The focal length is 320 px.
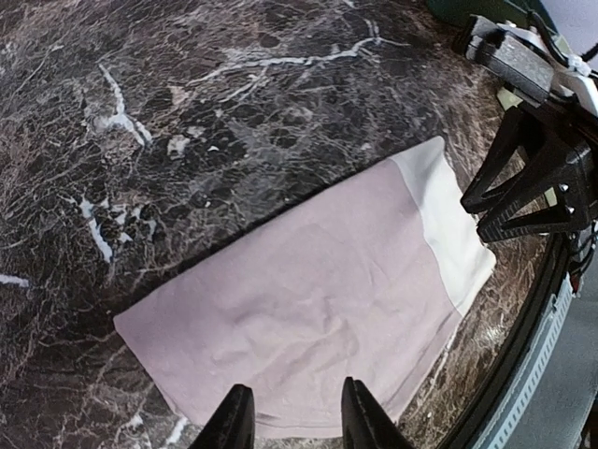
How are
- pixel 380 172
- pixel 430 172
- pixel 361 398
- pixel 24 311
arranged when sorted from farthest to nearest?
1. pixel 430 172
2. pixel 380 172
3. pixel 24 311
4. pixel 361 398

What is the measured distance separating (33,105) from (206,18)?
138 mm

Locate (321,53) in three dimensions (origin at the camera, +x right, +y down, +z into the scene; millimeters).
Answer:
(25, -140, 234)

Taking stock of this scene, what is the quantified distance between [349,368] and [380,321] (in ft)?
0.13

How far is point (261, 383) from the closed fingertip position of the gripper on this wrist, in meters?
0.10

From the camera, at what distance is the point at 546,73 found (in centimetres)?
11.1

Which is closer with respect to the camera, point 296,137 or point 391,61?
point 296,137

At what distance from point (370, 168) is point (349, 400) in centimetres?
17.8

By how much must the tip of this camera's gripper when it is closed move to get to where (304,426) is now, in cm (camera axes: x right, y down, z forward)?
(0.6, 8.1, 9.5)

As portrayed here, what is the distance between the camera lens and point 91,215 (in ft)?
0.52

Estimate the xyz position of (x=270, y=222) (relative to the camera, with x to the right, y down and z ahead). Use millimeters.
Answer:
(-13, -2, 198)

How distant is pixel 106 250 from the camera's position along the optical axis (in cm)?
16.0

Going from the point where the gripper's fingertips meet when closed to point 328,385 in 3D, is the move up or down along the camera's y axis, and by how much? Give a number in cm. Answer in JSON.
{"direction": "down", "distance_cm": 5.4}

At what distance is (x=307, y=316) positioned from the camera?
0.654ft

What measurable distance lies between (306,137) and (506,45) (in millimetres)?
142

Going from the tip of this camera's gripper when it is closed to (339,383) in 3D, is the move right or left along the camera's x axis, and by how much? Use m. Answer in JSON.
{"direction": "right", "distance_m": 0.031}

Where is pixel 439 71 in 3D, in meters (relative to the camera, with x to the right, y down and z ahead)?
(0.160, -0.166, 0.292)

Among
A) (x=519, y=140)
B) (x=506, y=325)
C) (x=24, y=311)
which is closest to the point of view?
(x=24, y=311)

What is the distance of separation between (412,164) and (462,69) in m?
0.18

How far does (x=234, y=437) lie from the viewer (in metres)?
0.07

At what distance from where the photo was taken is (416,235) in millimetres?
241

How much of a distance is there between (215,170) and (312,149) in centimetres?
7.0

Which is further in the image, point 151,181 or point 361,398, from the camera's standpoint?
point 151,181

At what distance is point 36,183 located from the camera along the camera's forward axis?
14.7 cm

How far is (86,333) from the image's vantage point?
0.15m

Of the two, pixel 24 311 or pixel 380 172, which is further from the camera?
pixel 380 172

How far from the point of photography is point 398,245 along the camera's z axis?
0.23 meters
